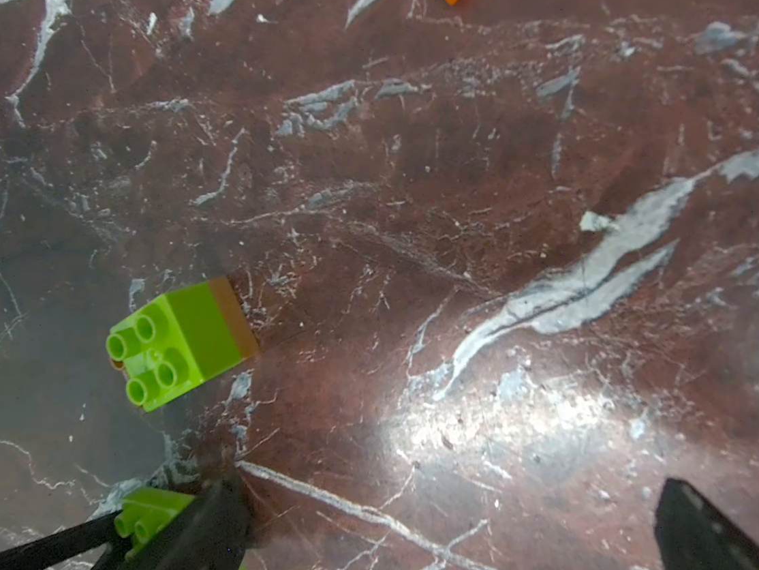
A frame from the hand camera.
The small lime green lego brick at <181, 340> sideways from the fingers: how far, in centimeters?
9.1 centimeters to the left.
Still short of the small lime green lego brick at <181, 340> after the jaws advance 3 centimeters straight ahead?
Yep.
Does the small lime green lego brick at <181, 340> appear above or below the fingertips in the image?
Above.
